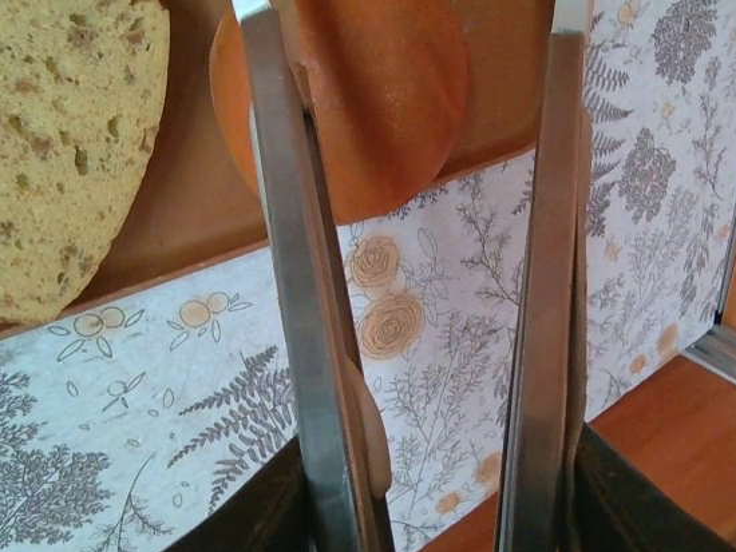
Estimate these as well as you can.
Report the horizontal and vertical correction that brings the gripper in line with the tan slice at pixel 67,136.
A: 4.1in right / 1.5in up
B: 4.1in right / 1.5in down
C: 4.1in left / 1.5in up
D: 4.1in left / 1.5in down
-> C: 4.1in left / 1.5in up
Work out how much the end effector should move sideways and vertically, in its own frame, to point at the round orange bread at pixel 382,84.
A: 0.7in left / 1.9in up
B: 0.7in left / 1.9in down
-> A: 0.7in left / 1.9in up
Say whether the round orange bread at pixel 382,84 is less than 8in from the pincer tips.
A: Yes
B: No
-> A: Yes
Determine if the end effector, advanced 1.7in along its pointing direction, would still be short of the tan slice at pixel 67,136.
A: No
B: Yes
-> B: Yes
